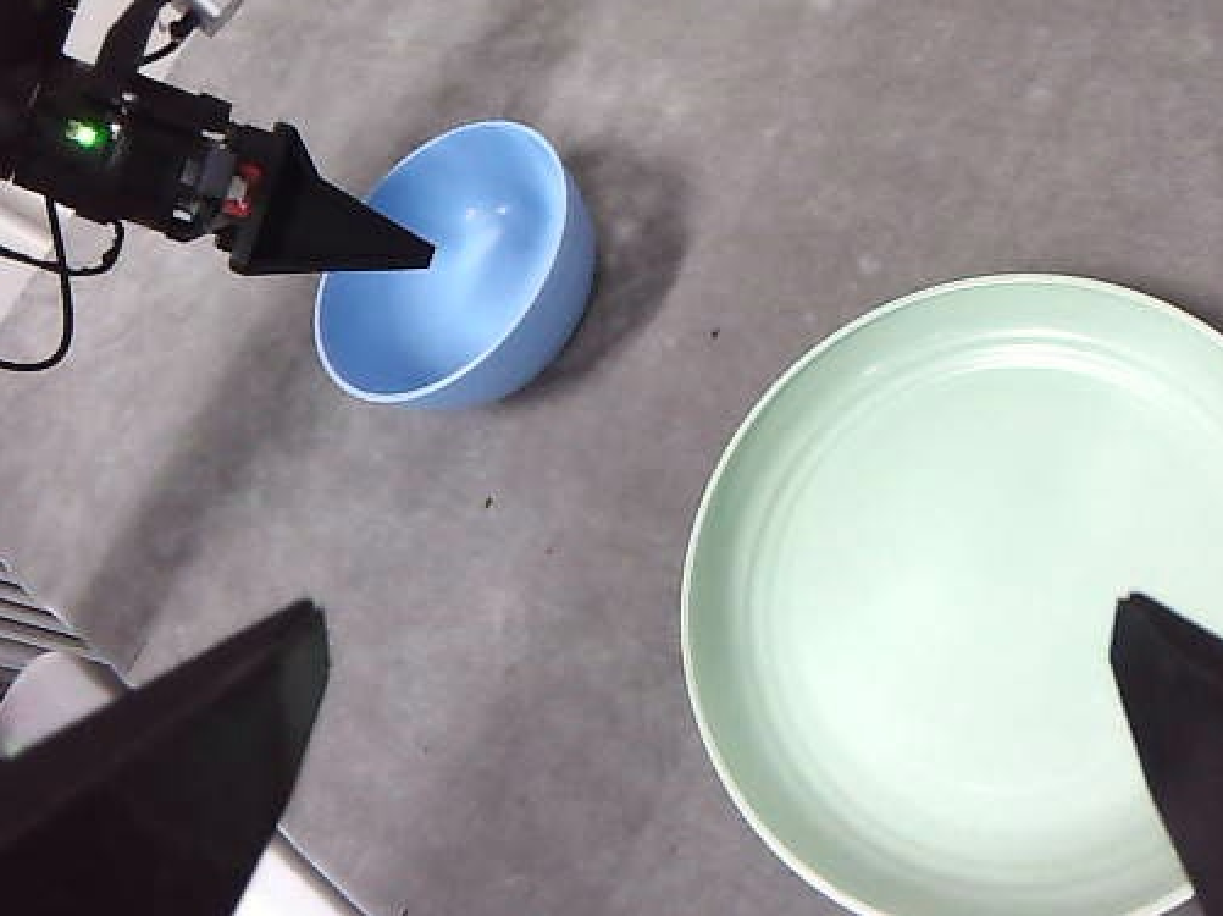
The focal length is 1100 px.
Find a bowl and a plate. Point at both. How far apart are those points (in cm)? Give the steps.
Bowl: at (494, 262), depth ≈ 51.8 cm
Plate: at (1021, 592), depth ≈ 34.1 cm
Difference across the image ≈ 23.2 cm
Depth difference = 51.8 - 34.1 = 17.7 cm
Distance = √(difference across the image² + depth difference²) = √(23.2² + 17.7²) = 29.2 cm
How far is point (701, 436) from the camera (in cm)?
42.7
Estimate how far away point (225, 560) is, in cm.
52.9
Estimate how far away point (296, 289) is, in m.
0.60
